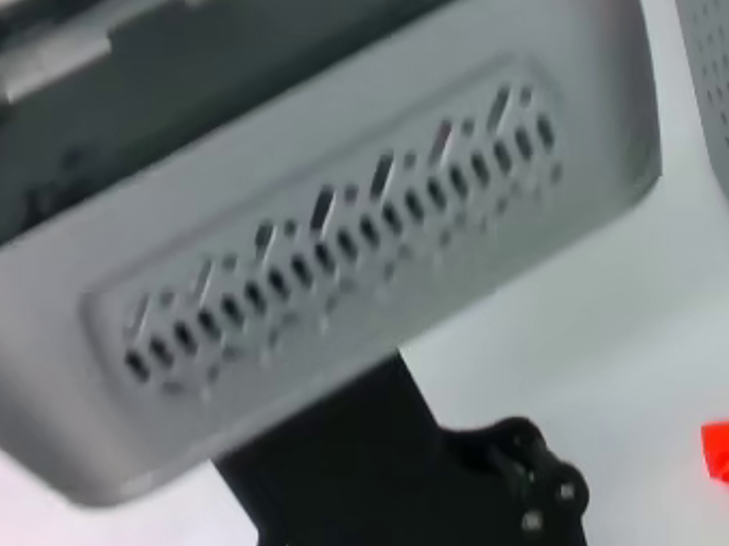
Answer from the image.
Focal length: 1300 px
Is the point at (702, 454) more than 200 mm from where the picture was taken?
Yep
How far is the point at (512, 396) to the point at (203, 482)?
Around 105 mm
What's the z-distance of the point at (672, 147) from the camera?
Around 450 mm
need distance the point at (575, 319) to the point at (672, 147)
Around 78 mm
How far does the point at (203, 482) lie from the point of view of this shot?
Around 429 mm
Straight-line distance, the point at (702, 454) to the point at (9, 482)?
Around 234 mm
